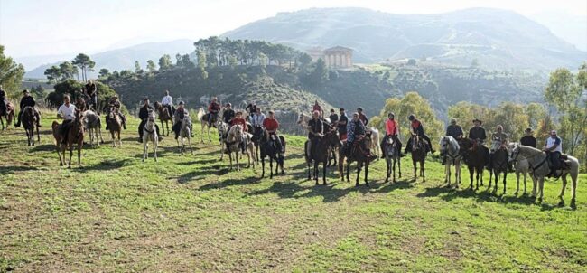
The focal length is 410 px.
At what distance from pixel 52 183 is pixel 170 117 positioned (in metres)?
11.8

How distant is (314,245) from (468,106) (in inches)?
2259

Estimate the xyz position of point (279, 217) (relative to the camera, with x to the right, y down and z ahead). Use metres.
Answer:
(-0.46, 2.68, 13.72)

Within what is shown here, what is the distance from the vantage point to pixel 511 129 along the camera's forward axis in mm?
53812

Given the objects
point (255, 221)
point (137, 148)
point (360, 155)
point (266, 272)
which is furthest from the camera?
point (137, 148)

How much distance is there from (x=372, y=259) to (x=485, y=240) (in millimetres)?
3860

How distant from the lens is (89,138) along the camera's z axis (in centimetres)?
2253

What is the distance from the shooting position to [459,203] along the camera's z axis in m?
16.0

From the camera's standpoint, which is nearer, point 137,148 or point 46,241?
point 46,241

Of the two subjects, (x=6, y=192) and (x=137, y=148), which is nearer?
(x=6, y=192)

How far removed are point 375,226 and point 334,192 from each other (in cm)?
396

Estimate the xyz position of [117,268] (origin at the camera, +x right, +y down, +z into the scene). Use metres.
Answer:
(-4.07, 3.07, 9.58)

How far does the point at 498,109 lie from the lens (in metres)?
59.1

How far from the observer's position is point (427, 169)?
23672 millimetres

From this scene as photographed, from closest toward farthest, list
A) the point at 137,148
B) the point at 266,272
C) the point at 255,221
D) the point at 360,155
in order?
1. the point at 266,272
2. the point at 255,221
3. the point at 360,155
4. the point at 137,148

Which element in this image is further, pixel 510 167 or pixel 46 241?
pixel 510 167

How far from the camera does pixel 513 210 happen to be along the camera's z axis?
605 inches

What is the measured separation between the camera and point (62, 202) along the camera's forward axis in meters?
13.0

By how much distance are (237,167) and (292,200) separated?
4.78m

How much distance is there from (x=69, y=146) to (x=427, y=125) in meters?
45.4

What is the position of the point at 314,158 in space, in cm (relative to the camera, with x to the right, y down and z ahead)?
(94, 98, 1838)

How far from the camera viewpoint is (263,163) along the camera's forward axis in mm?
19000

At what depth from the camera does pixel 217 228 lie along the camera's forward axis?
12.5m
